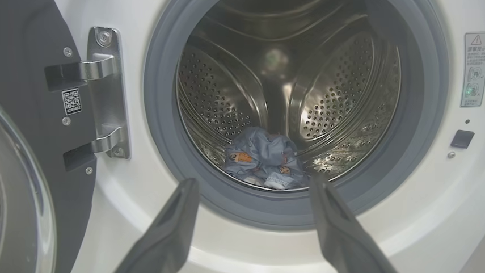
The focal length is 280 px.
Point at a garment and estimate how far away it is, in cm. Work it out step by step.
Position in the image: (260, 159)
Opposite edges: (228, 146), (303, 171)
Apparent size = sqrt((303 - 228)**2 + (171 - 146)**2) = 79 px
True size ~ 15.1 cm
Depth = focal length * true size / apparent size = 280 * 15.1 / 79 = 53.5 cm
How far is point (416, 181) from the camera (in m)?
0.356
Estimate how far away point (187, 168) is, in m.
0.332
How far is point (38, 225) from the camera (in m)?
0.144
